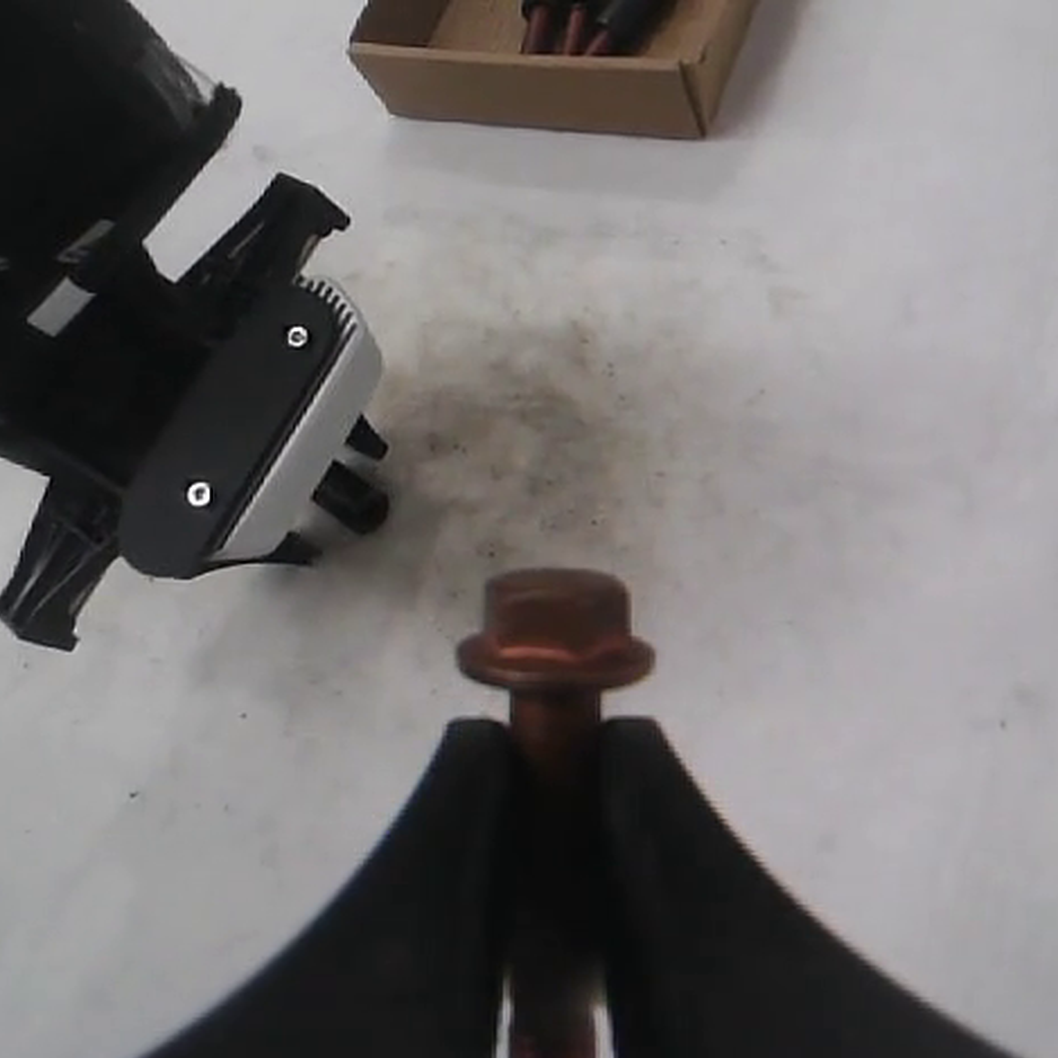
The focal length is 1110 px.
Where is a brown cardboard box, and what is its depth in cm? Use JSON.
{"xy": [441, 57], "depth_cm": 44.8}
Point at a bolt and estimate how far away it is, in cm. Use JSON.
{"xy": [556, 644], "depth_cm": 10.5}
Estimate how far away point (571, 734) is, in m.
0.107
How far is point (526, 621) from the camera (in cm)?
10.6
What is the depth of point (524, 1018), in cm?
11.1
